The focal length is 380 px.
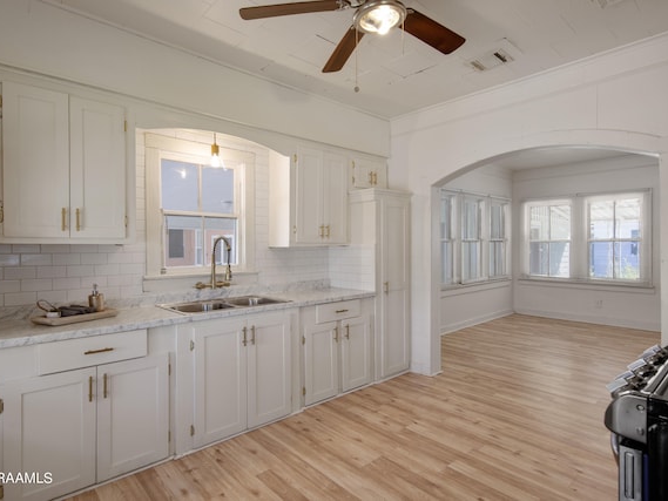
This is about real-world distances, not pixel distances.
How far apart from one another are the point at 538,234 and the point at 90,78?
26.1 ft

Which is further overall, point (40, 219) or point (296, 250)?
point (296, 250)

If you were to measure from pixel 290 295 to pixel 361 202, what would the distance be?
1268 mm

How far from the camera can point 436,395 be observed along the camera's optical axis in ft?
12.2

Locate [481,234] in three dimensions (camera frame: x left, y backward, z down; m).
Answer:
(-2.78, -7.16, -0.31)

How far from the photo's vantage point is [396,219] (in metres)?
4.23

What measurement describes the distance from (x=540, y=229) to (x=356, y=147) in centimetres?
537

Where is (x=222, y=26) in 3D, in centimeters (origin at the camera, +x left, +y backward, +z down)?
(79, -264, -159)

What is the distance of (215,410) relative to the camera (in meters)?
2.77

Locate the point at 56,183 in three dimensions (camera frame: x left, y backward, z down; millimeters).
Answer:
(1767, -2351, -427)

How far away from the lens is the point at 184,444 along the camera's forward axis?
2.62 meters

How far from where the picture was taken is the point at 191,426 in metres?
2.65

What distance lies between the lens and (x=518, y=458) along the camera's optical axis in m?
2.64

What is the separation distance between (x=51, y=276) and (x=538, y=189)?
8.09 m

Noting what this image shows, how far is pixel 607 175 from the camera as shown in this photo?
22.6 feet

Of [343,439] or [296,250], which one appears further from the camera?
[296,250]

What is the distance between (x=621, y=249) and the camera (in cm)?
681

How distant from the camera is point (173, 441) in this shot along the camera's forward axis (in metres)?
2.57

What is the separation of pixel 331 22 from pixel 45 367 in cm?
280

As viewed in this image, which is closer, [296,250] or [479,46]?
[479,46]

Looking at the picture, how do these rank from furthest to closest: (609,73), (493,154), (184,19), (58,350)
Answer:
(493,154) > (609,73) > (184,19) > (58,350)

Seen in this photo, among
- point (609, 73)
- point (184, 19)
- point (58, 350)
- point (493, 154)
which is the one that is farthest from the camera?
point (493, 154)

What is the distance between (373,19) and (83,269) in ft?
8.41
